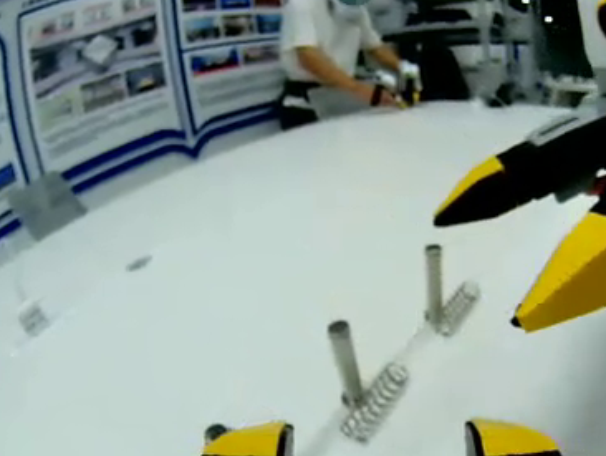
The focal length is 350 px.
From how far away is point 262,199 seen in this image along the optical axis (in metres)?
0.58

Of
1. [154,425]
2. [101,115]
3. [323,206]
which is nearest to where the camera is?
[154,425]

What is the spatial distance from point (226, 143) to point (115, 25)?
46.03 inches

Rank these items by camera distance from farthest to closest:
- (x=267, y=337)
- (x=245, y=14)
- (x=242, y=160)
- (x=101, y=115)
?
(x=245, y=14) > (x=101, y=115) > (x=242, y=160) > (x=267, y=337)

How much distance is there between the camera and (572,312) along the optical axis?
0.08m

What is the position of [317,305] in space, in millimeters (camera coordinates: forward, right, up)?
(284, 11, -64)

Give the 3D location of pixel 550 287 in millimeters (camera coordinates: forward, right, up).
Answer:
(85, 73, -17)

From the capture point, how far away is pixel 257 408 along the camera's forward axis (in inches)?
7.83

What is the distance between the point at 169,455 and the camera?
6.82 inches

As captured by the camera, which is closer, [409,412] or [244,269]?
[409,412]

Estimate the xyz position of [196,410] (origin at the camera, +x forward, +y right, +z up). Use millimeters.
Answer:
(205, -76, -117)

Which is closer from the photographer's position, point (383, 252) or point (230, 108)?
point (383, 252)

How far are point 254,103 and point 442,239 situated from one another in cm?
239.1

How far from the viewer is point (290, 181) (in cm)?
64.3

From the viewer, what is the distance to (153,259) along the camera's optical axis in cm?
45.0

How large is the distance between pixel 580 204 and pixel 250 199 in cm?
50.0

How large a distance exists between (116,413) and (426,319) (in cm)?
24.6

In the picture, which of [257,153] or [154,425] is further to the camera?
[257,153]

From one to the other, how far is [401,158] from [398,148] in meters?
0.09

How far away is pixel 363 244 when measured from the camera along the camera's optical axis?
364 mm

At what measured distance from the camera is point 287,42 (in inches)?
54.76

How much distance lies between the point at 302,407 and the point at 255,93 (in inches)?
100.78

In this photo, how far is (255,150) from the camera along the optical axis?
1.06 m
